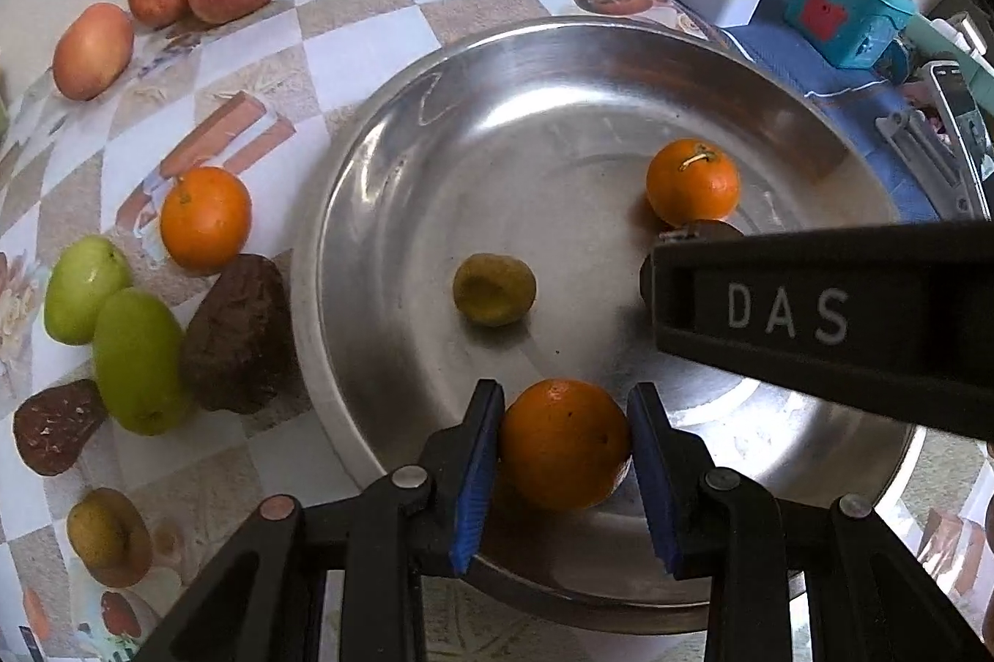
**On screen, must the small yellow-brown fruit at pixel (494, 287) move down or up to reach the orange at pixel (564, 444)?**
Down

**With the gripper camera view in mind, would the small yellow-brown fruit at pixel (494, 287) be narrower than 6 cm?**
Yes

**On screen, relative to the small yellow-brown fruit at pixel (494, 287), is the steel bowl at pixel (421, 110) up or down?**
Up

